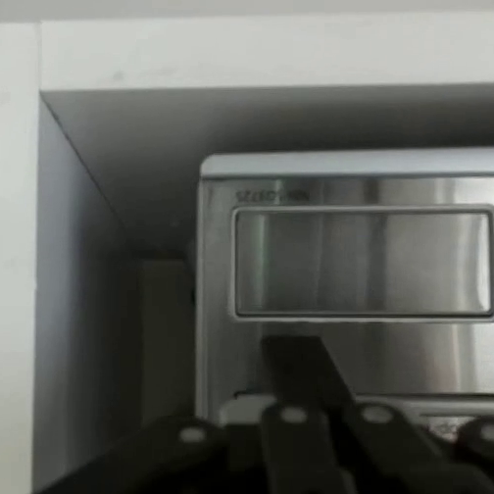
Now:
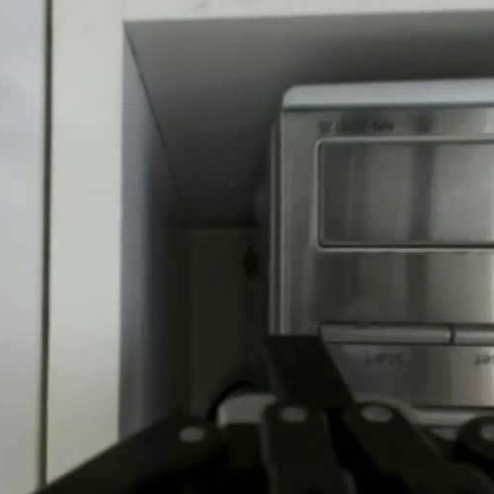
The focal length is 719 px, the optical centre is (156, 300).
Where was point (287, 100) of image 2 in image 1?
[205, 169]
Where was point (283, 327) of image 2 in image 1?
[200, 395]
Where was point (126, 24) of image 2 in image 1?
[43, 93]
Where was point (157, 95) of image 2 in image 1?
[85, 152]
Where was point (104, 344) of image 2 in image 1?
[19, 418]
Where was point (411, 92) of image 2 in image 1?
[326, 162]
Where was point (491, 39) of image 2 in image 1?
[405, 109]
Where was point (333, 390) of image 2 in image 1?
on the gripper
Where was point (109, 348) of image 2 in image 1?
[24, 422]
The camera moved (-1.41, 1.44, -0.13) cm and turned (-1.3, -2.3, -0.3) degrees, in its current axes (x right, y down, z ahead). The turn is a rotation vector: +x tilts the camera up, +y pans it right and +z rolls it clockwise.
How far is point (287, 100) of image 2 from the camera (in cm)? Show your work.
In image 1: (205, 169)
Lens distortion: small
With the camera's turn undone = (205, 169) rotated by (1.3, 2.3, 0.3) degrees = (235, 152)
Parallax in x = 235 − 287 = -52 px
Pixels from centre = 235 − 156 = 79 px
Depth = (focal length × move right − pixels from centre × move ahead) ÷ parallax = (719 × (-1.41) − 79 × (-0.13)) ÷ (-52) = (-1013.79 − (-10.27)) ÷ (-52) = -1003.52 ÷ (-52) = 19.3 cm
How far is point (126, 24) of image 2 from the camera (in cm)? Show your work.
In image 1: (43, 93)
Lens distortion: small
With the camera's turn undone = (43, 93) rotated by (1.3, 2.3, 0.3) degrees = (73, 76)
Parallax in x = 73 − 126 = -53 px
Pixels from centre = 73 − 156 = -83 px
Depth = (focal length × move right − pixels from centre × move ahead) ÷ parallax = (719 × (-1.41) − (-83) × (-0.13)) ÷ (-53) = (-1013.79 − 10.79) ÷ (-53) = -1024.58 ÷ (-53) = 19.3 cm
